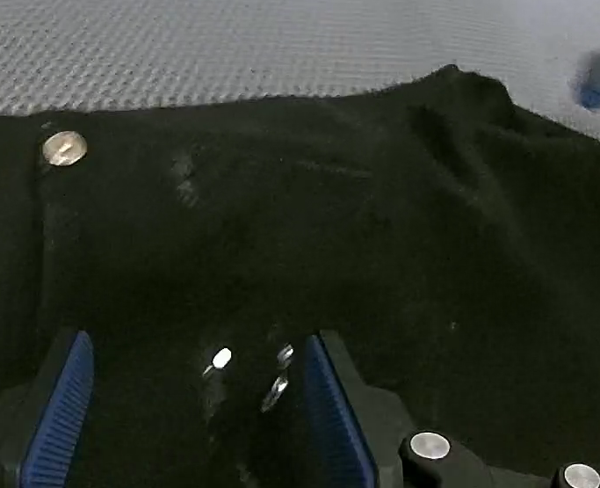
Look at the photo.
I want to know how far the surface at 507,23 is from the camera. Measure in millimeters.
345 millimeters or so.
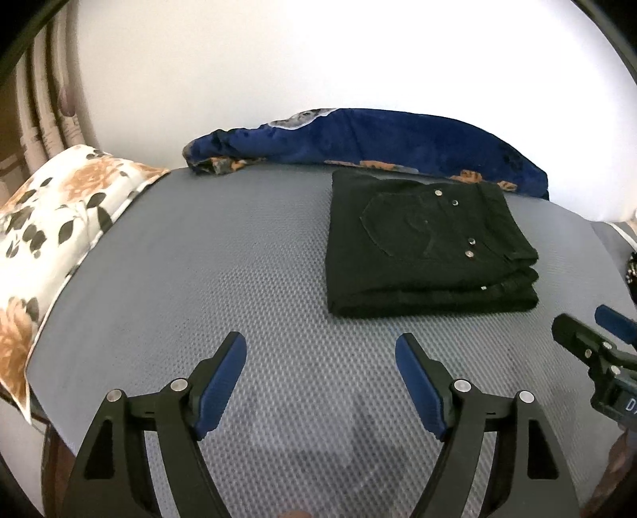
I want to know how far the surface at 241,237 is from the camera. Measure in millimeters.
317 millimeters or so.
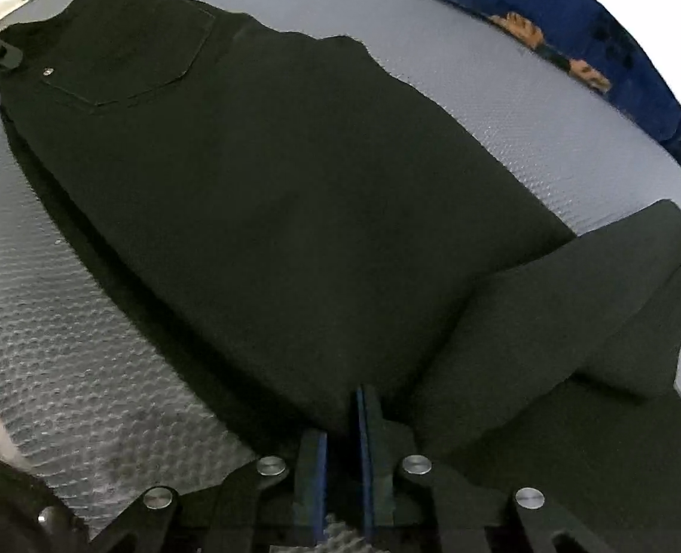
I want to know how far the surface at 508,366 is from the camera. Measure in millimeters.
132 millimeters or so.
